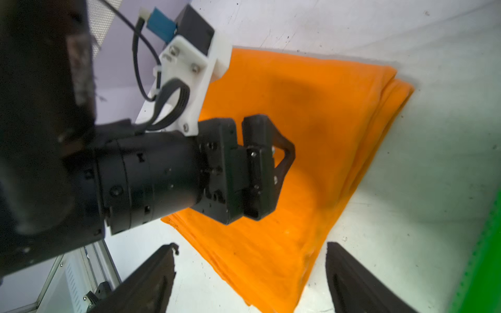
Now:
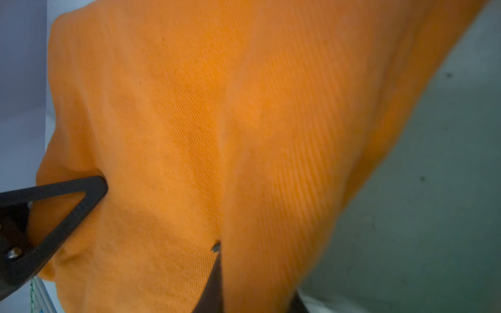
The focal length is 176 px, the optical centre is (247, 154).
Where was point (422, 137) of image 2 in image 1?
[389, 139]
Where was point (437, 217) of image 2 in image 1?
[391, 168]
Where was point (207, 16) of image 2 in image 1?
[312, 75]
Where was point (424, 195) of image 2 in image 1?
[387, 160]
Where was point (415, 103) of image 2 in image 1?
[389, 126]
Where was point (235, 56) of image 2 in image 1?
[321, 93]
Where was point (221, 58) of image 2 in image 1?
[314, 92]
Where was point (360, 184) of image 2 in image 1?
[363, 153]
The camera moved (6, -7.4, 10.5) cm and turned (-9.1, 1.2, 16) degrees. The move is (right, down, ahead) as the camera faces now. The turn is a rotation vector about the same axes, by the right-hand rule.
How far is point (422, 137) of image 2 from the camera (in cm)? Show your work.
Same point in image 1: (389, 139)
Lens distortion: small
Without the rotation = (389, 139) rotated by (9.1, -1.2, -16) degrees = (375, 71)
Shift in y = 71 − 137 = -66 px
Pixels from centre = 71 − 154 = -83 px
Depth = (focal length × move down − pixels from centre × move ahead) / shift = (176 × (-7.4) − (-83) × 10.5) / (-66) = (-1302.4 − (-871.5)) / (-66) = -430.9 / (-66) = 6.5 cm
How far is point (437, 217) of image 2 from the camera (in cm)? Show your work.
Same point in image 1: (391, 168)
Lens distortion: small
Without the rotation = (391, 168) rotated by (9.1, -1.2, -16) degrees = (382, 100)
Shift in y = 100 − 217 = -117 px
Pixels from centre = 100 − 154 = -54 px
Depth = (focal length × move down − pixels from centre × move ahead) / shift = (176 × (-7.4) − (-54) × 10.5) / (-117) = (-1302.4 − (-567)) / (-117) = -735.4 / (-117) = 6.3 cm
